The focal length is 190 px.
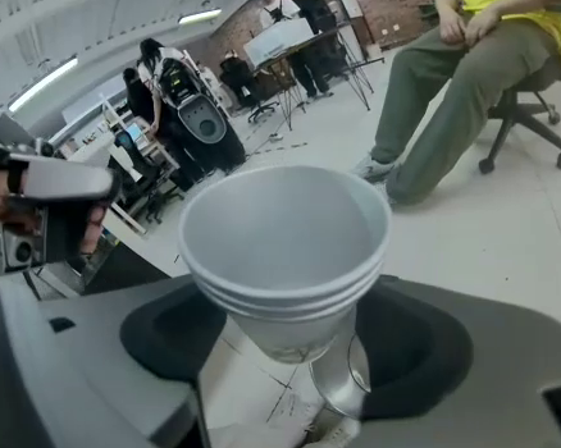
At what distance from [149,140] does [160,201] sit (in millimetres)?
902

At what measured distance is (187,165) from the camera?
222.6 cm

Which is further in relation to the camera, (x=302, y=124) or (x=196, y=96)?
(x=302, y=124)

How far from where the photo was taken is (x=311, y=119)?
1.861m

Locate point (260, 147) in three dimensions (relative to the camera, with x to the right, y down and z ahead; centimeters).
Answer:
(-23.1, -84.7, 205.2)

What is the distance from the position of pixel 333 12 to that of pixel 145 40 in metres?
3.401

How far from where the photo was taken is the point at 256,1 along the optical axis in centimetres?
262.8

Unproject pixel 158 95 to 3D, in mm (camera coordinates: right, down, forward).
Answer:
(-1128, -1090, 1325)

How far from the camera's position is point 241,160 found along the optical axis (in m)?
1.985

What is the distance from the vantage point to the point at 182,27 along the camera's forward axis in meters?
2.839

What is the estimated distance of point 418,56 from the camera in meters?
0.435

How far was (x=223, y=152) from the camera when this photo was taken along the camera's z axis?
186.9 centimetres

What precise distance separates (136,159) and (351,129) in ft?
7.390

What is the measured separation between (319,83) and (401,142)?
84.42 inches

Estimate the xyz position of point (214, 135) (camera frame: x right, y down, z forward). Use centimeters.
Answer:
(-60.3, -77.4, 156.2)

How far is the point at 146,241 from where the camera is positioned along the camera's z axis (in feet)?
6.577

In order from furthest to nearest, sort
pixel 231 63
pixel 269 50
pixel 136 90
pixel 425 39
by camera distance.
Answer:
pixel 231 63, pixel 136 90, pixel 269 50, pixel 425 39

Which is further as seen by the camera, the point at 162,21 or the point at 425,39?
the point at 162,21

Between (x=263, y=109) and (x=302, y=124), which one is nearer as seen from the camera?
(x=302, y=124)

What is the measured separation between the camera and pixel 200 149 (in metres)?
1.844

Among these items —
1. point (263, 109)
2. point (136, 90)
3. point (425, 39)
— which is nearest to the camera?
point (425, 39)

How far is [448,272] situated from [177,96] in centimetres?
208.3

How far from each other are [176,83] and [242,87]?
1717 mm
